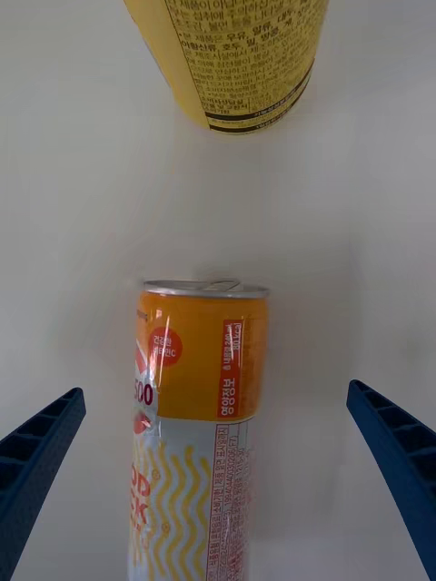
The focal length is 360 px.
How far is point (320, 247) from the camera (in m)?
0.16
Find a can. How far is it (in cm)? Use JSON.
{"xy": [203, 427], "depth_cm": 12.4}
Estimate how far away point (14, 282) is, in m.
0.18
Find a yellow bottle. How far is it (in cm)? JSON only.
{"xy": [234, 54], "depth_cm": 9.7}
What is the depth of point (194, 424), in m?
0.12
